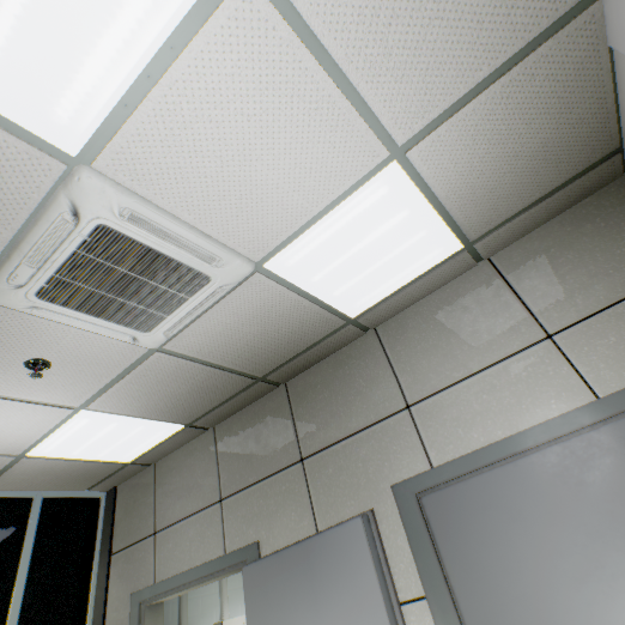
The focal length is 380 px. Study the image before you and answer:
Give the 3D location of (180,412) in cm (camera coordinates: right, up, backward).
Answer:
(-119, -89, -355)

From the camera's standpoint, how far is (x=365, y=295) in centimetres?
272

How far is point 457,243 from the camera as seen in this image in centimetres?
248

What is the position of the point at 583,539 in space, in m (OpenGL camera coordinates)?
(1.32, -1.09, -1.91)

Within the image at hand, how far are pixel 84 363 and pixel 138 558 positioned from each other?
2524 mm

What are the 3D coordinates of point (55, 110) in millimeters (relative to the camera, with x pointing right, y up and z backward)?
(-937, 739, -1368)

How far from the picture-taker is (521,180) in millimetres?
2144

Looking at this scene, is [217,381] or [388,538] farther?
[217,381]

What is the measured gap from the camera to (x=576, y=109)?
6.02ft

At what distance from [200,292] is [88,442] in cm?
234

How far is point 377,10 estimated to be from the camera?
131 cm

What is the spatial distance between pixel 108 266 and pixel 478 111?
1.95 metres

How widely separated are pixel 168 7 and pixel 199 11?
98mm

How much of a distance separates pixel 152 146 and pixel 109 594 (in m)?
4.57

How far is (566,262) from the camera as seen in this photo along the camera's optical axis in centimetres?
235

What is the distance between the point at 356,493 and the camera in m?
2.77

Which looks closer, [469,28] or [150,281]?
[469,28]

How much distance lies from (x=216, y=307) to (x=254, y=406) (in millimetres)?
1542

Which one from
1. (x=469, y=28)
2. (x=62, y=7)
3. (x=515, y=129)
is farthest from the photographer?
(x=515, y=129)

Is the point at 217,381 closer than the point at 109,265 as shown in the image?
No

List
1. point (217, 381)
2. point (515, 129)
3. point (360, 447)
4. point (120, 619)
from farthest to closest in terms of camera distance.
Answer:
point (120, 619), point (217, 381), point (360, 447), point (515, 129)

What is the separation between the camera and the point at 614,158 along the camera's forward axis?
2166 mm

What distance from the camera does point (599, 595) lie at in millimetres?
1824
